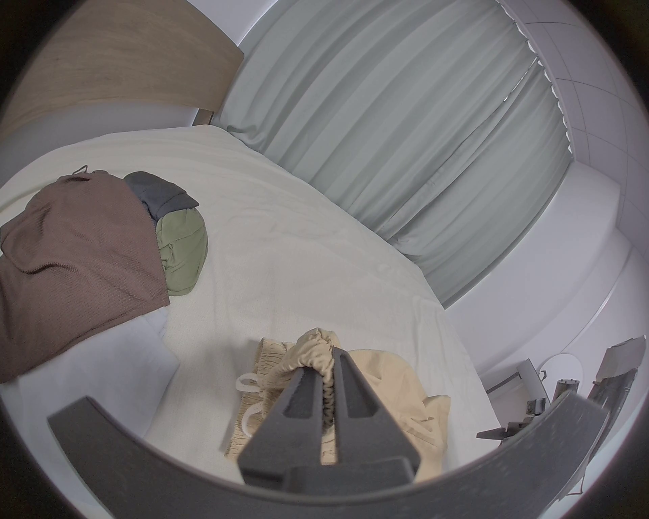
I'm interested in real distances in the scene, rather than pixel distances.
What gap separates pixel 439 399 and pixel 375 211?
3.906 ft

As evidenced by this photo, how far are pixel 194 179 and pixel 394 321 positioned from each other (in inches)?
27.12

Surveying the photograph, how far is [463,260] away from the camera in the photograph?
4.704 ft

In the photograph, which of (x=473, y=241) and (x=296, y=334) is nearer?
(x=296, y=334)

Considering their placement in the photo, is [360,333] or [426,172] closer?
[360,333]

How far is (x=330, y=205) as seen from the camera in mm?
1014

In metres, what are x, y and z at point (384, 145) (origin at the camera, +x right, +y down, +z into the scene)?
(0.378, -0.723, 0.945)

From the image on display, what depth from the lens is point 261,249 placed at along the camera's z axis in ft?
1.188

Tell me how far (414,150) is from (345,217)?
657mm

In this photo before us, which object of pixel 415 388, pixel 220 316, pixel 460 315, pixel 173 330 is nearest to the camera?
pixel 173 330

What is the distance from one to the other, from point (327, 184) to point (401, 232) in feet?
2.321

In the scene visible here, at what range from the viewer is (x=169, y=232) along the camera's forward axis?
0.194m

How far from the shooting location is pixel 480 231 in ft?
4.119

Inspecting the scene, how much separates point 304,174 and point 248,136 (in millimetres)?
429

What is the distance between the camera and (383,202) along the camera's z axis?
3.954 ft

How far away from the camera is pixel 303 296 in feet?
1.130

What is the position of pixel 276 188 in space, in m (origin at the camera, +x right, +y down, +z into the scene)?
(-0.192, -0.290, 0.662)

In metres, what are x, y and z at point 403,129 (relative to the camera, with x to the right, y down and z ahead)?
(0.493, -0.813, 0.876)

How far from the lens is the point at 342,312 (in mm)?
384

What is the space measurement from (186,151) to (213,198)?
27.2 cm

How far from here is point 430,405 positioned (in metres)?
0.248

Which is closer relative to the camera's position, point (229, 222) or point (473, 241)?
point (229, 222)

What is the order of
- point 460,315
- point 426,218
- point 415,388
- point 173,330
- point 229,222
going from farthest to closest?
1. point 460,315
2. point 426,218
3. point 229,222
4. point 415,388
5. point 173,330
